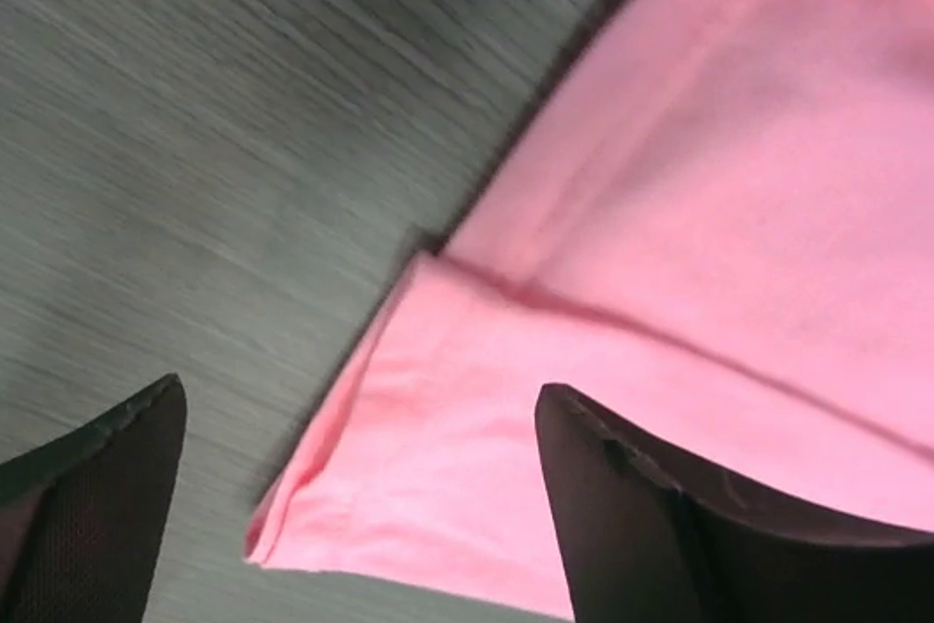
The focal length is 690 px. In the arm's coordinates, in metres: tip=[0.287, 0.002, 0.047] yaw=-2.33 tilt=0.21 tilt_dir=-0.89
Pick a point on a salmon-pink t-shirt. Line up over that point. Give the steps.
Salmon-pink t-shirt: pixel (732, 284)
Spot straight below the gripper: (363, 290)
Offset right in the picture ≈ 0.095 m
Offset up in the picture ≈ 0.002 m
Picture right, in the arm's axes = (cos(yaw), sin(yaw)) = (cos(-2.33), sin(-2.33)) = (-0.688, -0.725)
Picture up, in the arm's axes = (-sin(yaw), cos(yaw)) = (0.725, -0.688)
Move = offset right × picture right + offset up × picture up = 0.095 × (-0.688, -0.725) + 0.002 × (0.725, -0.688) = (-0.064, -0.070) m
New position = tip + move = (0.287, 0.002) + (-0.064, -0.070) = (0.223, -0.068) m
Distance to move = √((-0.064)² + (-0.070)²) = 0.095 m
Already lined up (within 0.02 m)? 0.095 ≥ 0.02, so no
